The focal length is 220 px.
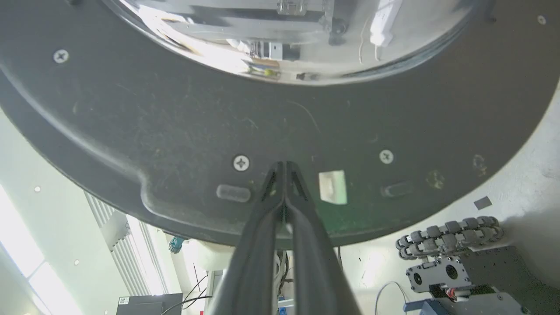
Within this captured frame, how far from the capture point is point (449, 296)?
41.4 centimetres

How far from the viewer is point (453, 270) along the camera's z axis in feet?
1.25

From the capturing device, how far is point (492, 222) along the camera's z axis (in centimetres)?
40.4

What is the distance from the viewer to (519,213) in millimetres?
384
